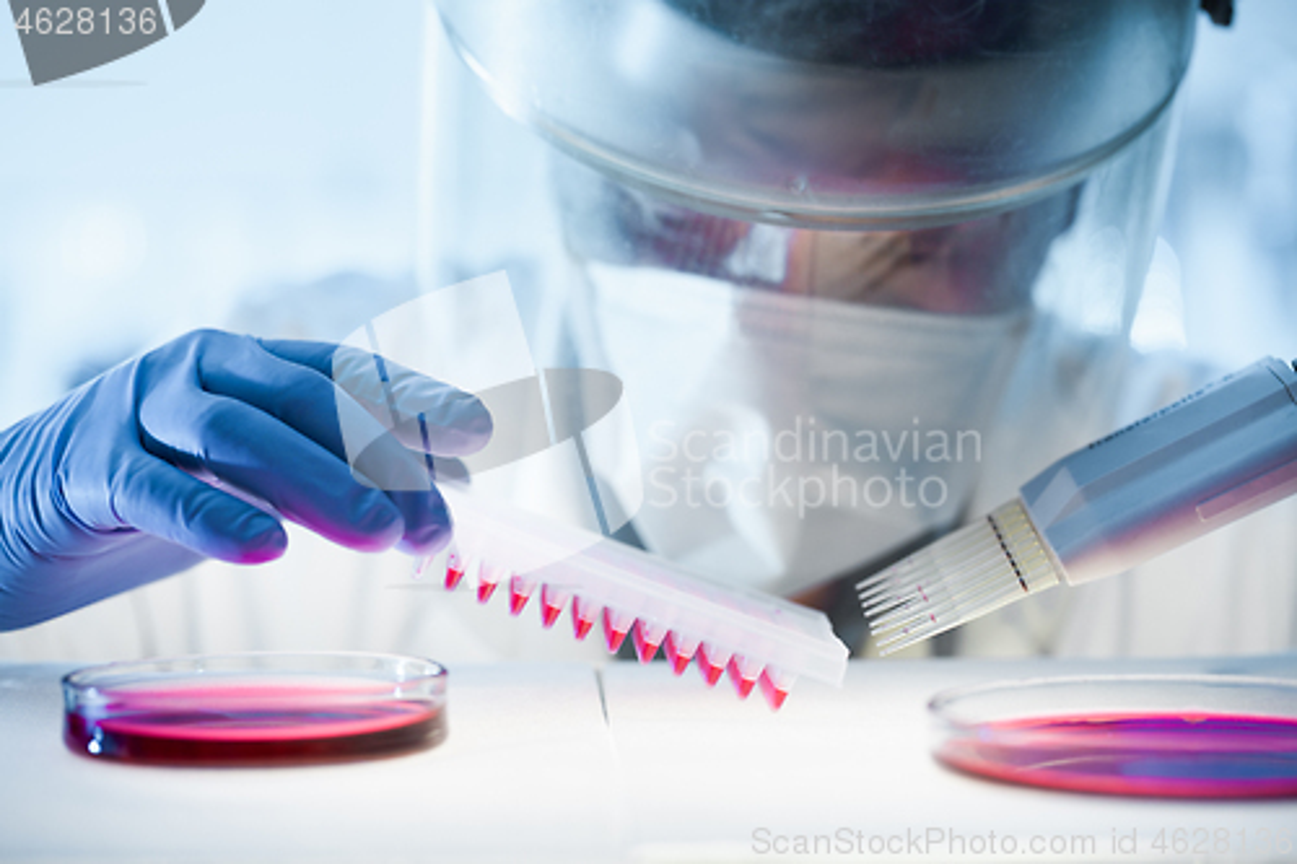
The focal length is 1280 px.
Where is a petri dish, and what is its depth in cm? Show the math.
Position in the image: (255, 709)
Edge pixels: (66, 714), (444, 704)
Span in pixels = √((444 - 66)² + (714 - 704)²) = 378 px
True span ≈ 9.0 cm
Depth = focal length · true span / span in pixels = 1280 · 9.0 / 378 = 30.5 cm
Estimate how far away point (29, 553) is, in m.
0.424
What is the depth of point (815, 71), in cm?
38.4
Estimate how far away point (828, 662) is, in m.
0.316
